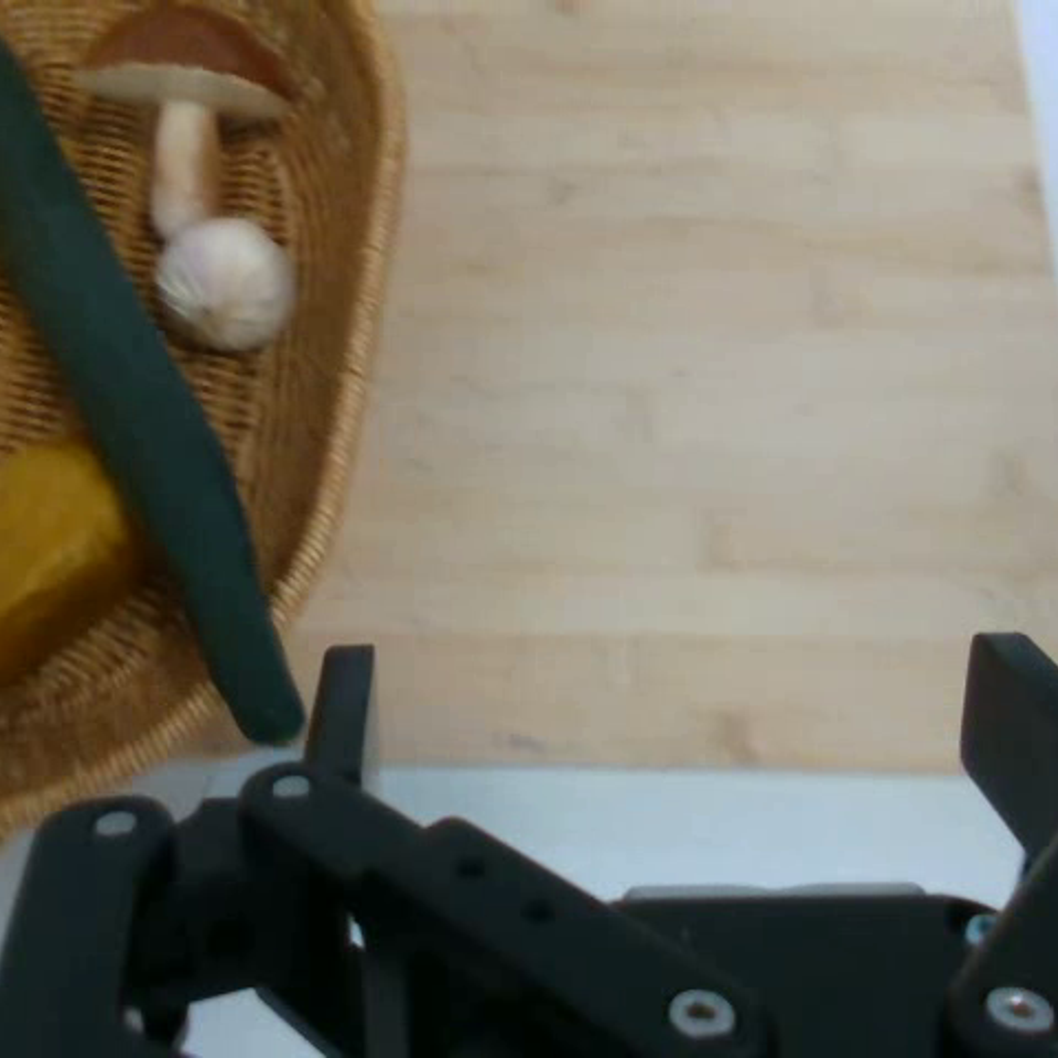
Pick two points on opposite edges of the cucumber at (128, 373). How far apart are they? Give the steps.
Physical span ~ 3.6 cm
Opposite edges: (72, 403), (168, 353)
Span in pixels = sqrt((168 - 72)**2 + (403 - 353)**2) = 108 px
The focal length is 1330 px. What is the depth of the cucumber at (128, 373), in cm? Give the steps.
Depth = focal length * physical span / span in pixels = 1330 * 3.6 / 108 = 44.3 cm
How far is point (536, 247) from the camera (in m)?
0.532
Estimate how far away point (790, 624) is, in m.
0.481
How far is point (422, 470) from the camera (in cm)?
49.9
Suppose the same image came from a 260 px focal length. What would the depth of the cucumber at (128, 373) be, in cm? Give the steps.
Depth = focal length * physical span / span in pixels = 260 * 3.6 / 108 = 8.7 cm
